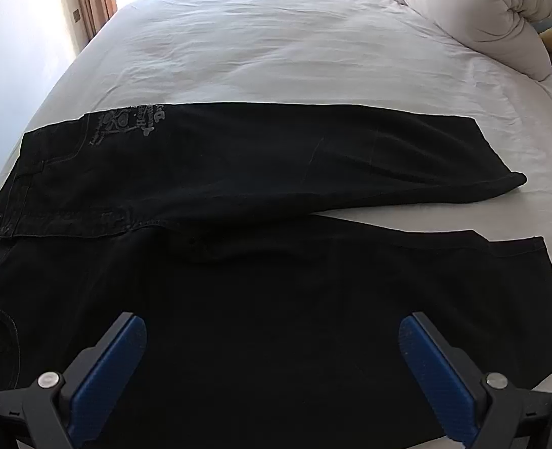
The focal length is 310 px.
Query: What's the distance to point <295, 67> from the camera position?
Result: 52.2 cm
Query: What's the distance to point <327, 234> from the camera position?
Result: 31.3 cm
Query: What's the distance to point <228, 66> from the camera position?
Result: 51.2 cm
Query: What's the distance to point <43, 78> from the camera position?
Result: 126.7 cm
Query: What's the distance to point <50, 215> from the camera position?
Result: 29.7 cm
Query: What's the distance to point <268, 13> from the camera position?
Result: 71.4 cm
